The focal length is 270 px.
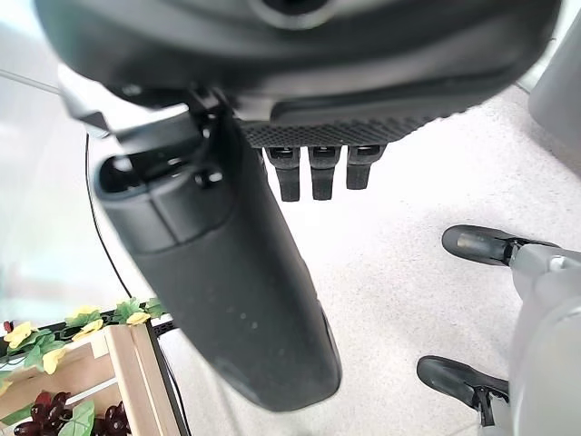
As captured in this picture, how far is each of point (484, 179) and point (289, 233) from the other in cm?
59.4

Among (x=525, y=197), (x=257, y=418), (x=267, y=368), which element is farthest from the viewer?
(x=257, y=418)

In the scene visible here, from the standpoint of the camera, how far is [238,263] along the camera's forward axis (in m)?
0.07

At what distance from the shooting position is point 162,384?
45.7 cm

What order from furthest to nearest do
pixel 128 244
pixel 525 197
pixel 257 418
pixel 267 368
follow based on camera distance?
pixel 257 418, pixel 525 197, pixel 267 368, pixel 128 244

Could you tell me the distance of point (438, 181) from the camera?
1.857ft

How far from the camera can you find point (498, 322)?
1.733 ft

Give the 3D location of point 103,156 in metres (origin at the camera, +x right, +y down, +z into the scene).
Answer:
(-0.042, -0.016, 0.060)

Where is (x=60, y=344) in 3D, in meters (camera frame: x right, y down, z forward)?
(-0.350, 0.179, 0.407)

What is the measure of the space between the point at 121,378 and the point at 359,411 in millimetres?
534

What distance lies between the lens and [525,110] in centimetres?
50.7

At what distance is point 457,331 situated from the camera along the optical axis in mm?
559

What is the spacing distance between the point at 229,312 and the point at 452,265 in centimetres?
59.9

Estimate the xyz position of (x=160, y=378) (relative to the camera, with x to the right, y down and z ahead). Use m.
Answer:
(-0.223, 0.257, 0.460)

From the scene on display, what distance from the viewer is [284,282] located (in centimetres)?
8.3

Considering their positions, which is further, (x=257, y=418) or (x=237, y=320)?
(x=257, y=418)

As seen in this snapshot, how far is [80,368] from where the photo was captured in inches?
16.38

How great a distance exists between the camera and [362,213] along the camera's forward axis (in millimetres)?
630

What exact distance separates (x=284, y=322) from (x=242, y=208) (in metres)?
0.04

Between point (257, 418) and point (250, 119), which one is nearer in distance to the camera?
point (250, 119)

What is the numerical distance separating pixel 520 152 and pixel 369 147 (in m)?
0.58

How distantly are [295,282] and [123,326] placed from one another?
49.3 centimetres

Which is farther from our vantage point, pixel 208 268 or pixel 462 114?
pixel 462 114
